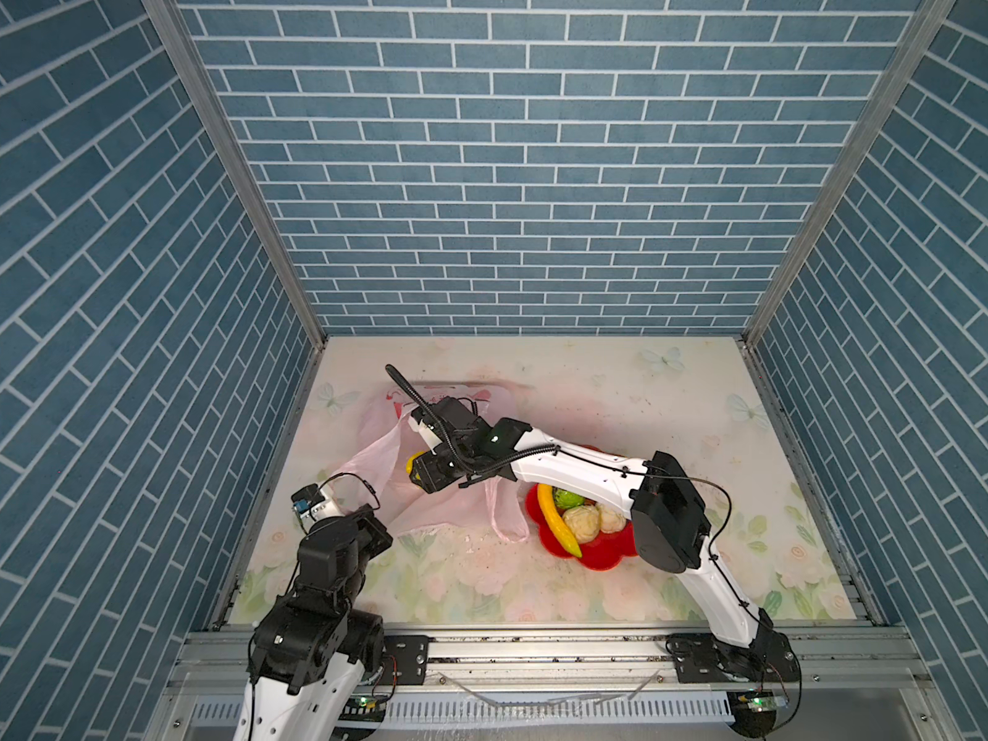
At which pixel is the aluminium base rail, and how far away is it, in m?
(823, 659), 0.771 m
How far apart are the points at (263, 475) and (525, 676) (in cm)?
69.6
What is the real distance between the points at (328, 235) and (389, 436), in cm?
54.3
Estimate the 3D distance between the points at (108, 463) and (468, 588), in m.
0.579
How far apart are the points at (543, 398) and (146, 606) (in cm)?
80.1
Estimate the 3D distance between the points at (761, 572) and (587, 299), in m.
0.712
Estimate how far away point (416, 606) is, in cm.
81.0
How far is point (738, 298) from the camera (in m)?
1.180
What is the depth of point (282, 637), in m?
0.505
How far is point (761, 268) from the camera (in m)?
1.114
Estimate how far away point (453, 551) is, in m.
0.871
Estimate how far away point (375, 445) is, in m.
0.754
